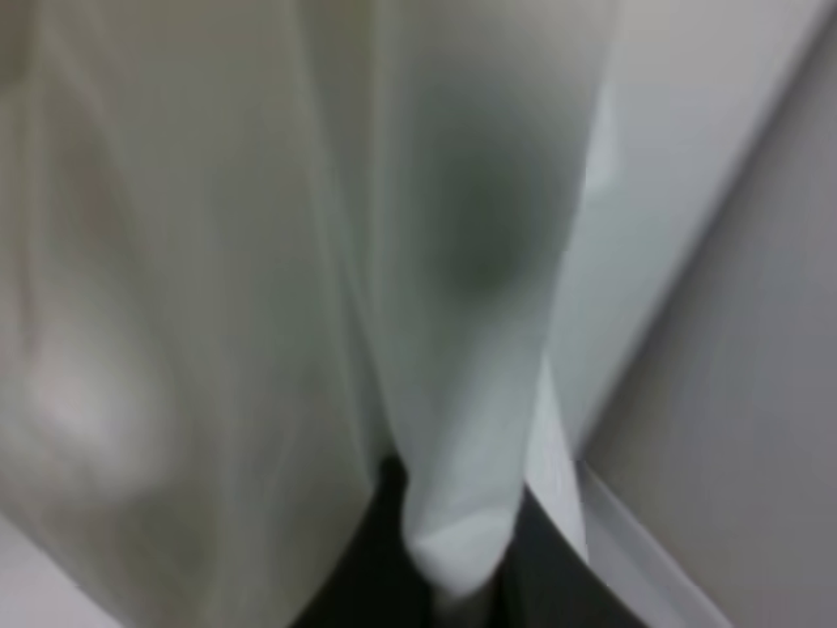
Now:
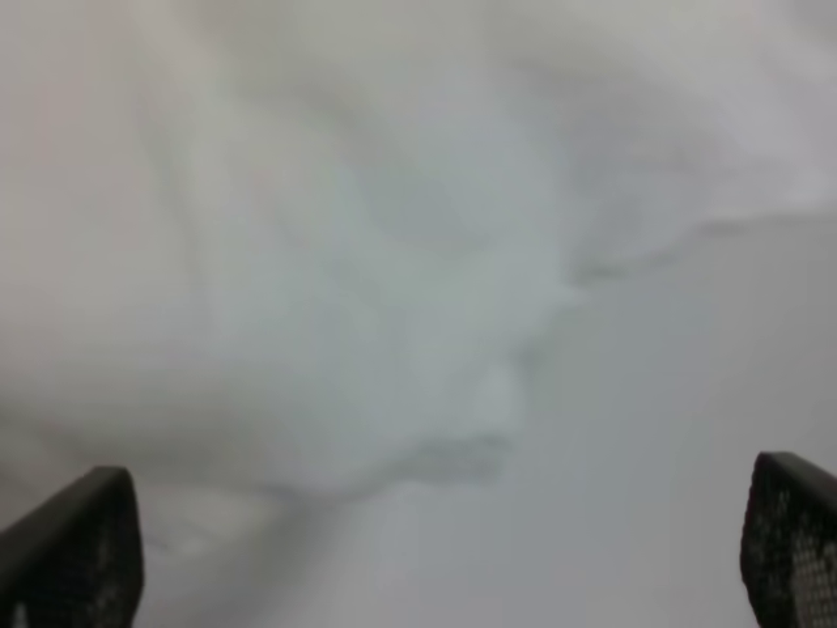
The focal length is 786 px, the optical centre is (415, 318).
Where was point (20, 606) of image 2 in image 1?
on the gripper
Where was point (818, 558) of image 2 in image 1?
on the gripper
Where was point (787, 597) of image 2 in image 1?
on the gripper
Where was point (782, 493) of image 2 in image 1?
on the gripper
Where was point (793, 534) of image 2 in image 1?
on the gripper
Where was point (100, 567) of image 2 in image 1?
on the gripper
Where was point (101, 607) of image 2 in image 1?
on the gripper
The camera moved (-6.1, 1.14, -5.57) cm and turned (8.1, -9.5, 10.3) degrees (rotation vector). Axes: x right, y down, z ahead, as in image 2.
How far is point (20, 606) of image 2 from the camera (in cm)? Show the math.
Match in image 1: it moves with the camera, so can't triangulate
Depth ≈ 8.6 cm
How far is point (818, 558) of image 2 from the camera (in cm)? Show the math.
Match in image 1: it moves with the camera, so can't triangulate
Depth ≈ 10.1 cm
